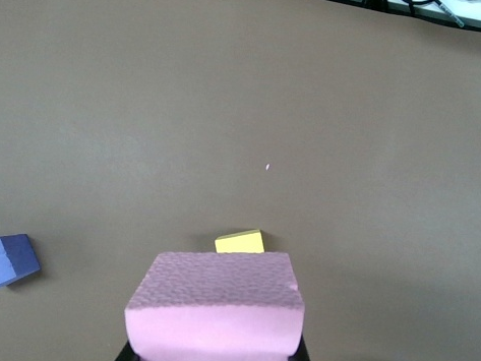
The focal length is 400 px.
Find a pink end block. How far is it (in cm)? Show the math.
Location: (214, 319)
Edges: (135, 351), (294, 351)
Apparent size = 294 - 135 = 159 px
Actual size ≈ 5.4 cm
Depth = focal length × actual size / apparent size = 400 × 5.4 / 159 = 13.6 cm
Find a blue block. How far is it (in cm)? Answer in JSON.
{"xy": [6, 258], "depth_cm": 51.9}
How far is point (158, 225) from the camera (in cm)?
57.3
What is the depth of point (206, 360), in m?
0.133
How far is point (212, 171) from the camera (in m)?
0.571
